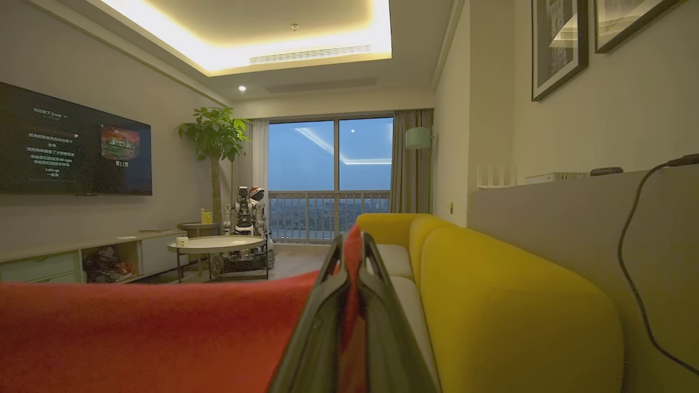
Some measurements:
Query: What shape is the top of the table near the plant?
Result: Round
Query: depth from camera for the spot at column 54, row 236
Answer in feet.
Result: 6.6 ft
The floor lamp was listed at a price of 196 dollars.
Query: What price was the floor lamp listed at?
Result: The floor lamp was listed at 196 dollars.
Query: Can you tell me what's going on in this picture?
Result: It shows a living room with a yellow sofa, a wall-mounted screen and a robot near a large window, with a gripper and some red material in the foreground.
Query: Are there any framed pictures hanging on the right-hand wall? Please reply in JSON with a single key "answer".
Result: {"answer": "yes"}
